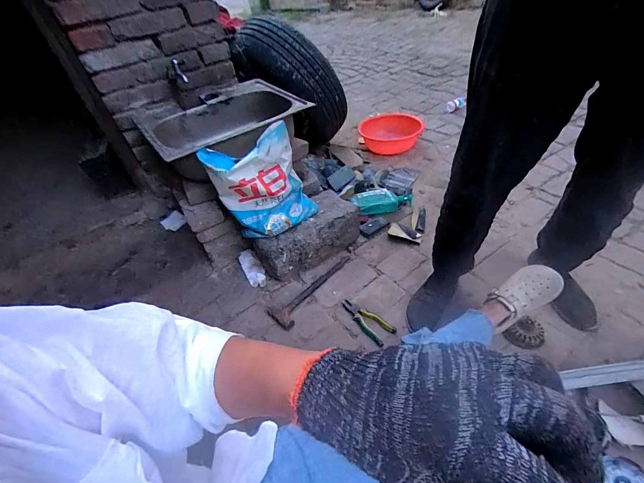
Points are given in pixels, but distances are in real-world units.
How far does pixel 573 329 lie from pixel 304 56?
149.9 cm

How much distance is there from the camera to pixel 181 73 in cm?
115.1

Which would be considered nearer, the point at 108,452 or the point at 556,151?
the point at 108,452

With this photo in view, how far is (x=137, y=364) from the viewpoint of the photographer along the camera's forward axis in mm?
249

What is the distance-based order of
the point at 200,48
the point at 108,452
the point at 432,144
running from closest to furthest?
the point at 108,452 < the point at 200,48 < the point at 432,144

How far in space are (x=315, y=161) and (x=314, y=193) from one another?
31.5cm

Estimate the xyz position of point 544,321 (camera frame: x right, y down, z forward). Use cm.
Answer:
(66.4, 24.0, 91.7)

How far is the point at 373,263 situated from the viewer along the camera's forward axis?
3.852 feet

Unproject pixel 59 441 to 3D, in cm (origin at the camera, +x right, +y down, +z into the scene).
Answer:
(-16.9, 12.8, 19.7)

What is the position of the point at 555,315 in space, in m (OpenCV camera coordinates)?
(0.701, 0.222, 0.920)

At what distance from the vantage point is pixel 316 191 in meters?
1.26

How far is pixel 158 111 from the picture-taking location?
1.17m

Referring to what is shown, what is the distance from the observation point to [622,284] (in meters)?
0.99

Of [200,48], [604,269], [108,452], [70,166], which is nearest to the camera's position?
[108,452]

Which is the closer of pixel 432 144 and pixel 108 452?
pixel 108 452

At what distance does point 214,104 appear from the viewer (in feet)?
4.14

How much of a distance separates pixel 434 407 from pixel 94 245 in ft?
5.28

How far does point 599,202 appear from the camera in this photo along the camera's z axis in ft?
2.38

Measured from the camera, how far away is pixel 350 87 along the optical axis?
2648mm

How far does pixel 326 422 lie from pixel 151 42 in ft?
4.54

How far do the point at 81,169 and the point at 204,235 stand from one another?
0.75 meters

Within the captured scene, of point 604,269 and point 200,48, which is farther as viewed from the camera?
point 200,48

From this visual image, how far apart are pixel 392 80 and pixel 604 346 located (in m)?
2.40
